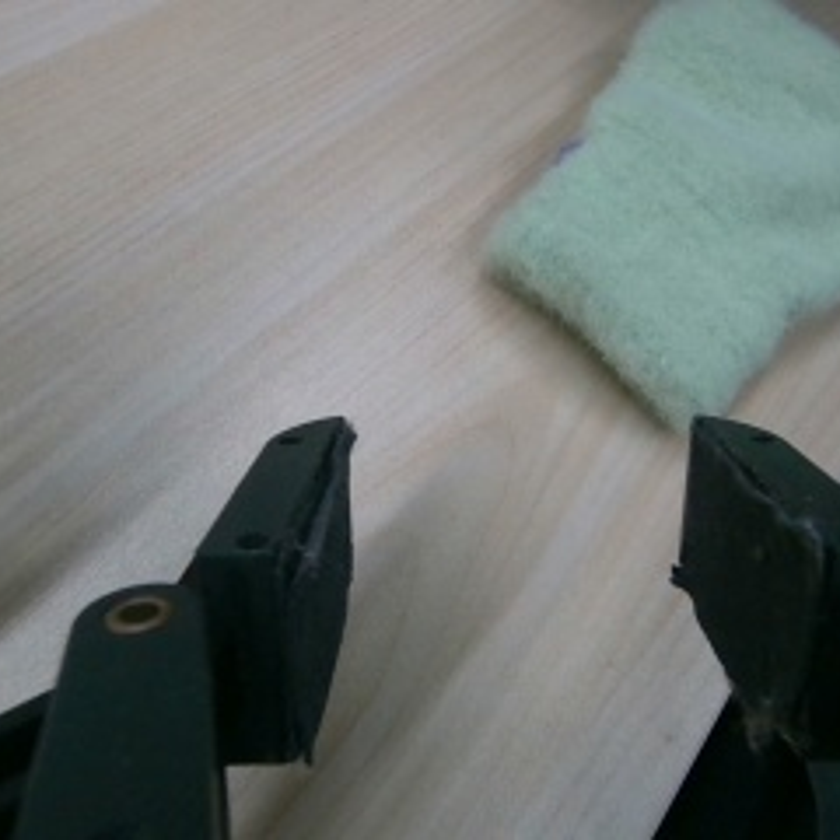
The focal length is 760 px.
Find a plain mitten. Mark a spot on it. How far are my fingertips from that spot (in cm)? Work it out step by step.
Where the fingertips would meet: pixel (526, 470), depth ~ 11.4 cm
Plain mitten: pixel (712, 211), depth ~ 16.0 cm
Ahead = object depth - fingertip depth = 16.0 - 11.4 = 4.6 cm
Right of the fingertips ~ 4.3 cm
Down from the fingertips ~ -5.2 cm
Total distance = sqrt(ahead**2 + right**2 + down**2) = sqrt(4.6**2 + 4.3**2 + (-5.2)**2) = 8.2 cm
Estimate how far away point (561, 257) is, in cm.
15.2
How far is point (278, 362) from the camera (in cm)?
14.4
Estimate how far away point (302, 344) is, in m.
0.147
